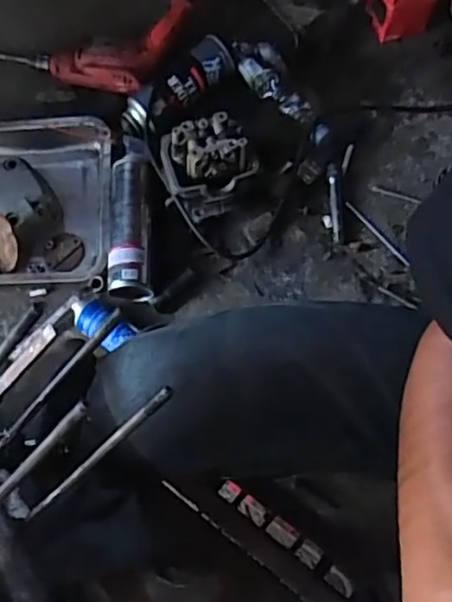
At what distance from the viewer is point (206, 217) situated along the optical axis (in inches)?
35.46

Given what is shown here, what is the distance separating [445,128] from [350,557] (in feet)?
2.079

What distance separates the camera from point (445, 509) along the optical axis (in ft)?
1.101

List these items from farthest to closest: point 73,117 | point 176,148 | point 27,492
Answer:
point 73,117, point 176,148, point 27,492

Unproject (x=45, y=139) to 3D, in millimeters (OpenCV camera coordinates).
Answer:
(-281, -248, 972)

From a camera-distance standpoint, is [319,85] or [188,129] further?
[319,85]

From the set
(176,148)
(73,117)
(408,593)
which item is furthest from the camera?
(73,117)

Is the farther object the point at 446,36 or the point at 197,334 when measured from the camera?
the point at 446,36

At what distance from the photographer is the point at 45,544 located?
360mm

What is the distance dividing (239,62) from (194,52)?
6.9cm

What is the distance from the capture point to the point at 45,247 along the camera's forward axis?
3.063 ft

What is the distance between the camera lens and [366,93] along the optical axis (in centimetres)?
98.0

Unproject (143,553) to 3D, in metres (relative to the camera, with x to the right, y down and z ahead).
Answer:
(-0.055, 0.169, 0.397)

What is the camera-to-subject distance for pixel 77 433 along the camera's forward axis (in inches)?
17.29

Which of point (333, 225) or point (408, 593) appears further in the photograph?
point (333, 225)

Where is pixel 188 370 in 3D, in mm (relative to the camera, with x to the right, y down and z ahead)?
(-26, 49, 420)

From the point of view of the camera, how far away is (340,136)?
0.955m

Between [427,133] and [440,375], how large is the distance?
65.4 centimetres

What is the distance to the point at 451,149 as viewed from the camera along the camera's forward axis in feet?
3.093

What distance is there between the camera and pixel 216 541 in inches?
19.88

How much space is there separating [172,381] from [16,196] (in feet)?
1.994

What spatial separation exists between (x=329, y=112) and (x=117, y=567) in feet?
2.508

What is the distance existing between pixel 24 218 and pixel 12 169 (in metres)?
0.077
